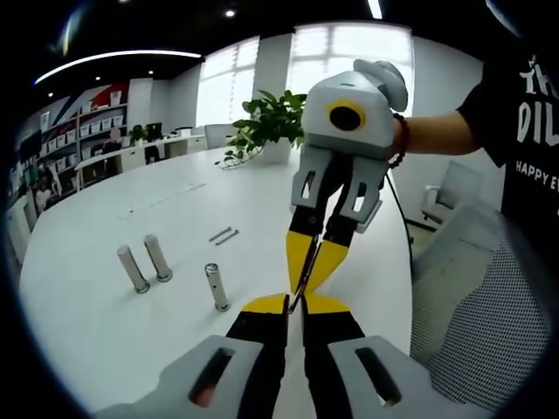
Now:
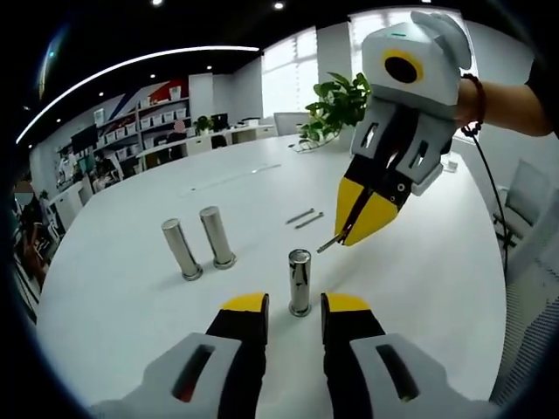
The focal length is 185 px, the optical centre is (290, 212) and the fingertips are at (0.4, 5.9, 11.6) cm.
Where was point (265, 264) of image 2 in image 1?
[194, 275]
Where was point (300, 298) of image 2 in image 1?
[220, 297]
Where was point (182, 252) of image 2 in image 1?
[134, 272]
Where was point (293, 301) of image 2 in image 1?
[215, 300]
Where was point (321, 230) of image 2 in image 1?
[236, 247]
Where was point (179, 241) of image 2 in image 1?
[131, 263]
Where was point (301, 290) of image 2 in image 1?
[218, 291]
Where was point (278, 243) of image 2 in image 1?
[203, 258]
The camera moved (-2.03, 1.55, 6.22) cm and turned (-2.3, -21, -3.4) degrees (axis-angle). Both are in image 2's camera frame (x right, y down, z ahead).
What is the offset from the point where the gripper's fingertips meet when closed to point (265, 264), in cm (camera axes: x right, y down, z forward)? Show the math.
Same point in image 1: (194, 275)
Lens distortion: too large to triangulate
Estimated depth ~ 18.9 cm
Right of the camera ~ -2.7 cm
Down from the camera ~ 5.5 cm
From the fingertips = (right, down, depth) - fingertips = (-2.7, 5.5, 18.9) - (0.4, 5.9, 11.6) = (-3.1, -0.4, 7.3) cm
Would closing now pinch that exact spot? no
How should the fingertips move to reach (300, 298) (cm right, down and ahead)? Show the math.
Same point in image 1: (220, 297)
Lens distortion: too large to triangulate
Estimated depth ~ 12.3 cm
Right of the camera ~ 0.7 cm
Down from the camera ~ 6.2 cm
From the fingertips = (right, down, depth) - fingertips = (0.7, 6.2, 12.3) - (0.4, 5.9, 11.6) = (0.3, 0.3, 0.7) cm
Would closing now pinch that exact spot? maybe
